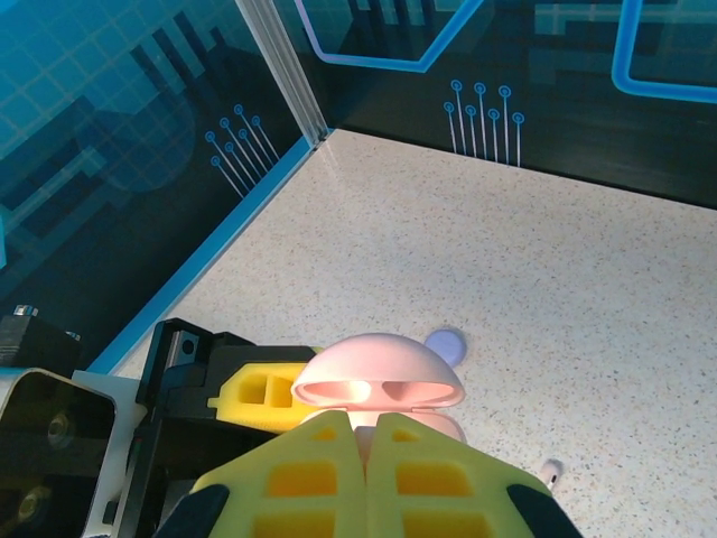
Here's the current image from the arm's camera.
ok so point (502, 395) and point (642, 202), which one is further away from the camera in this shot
Point (642, 202), I'd say.
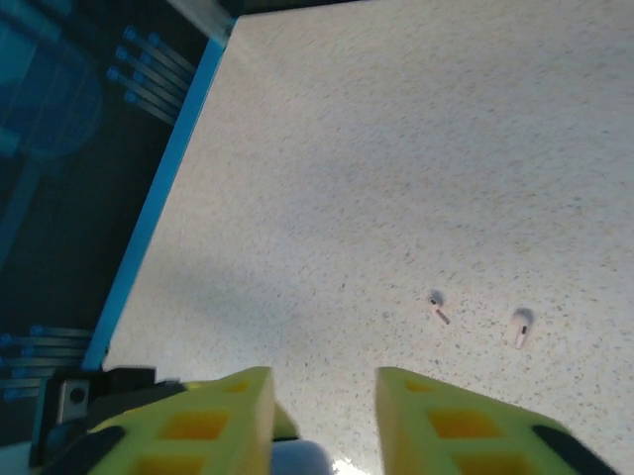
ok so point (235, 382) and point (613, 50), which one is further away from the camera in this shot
Point (613, 50), I'd say.
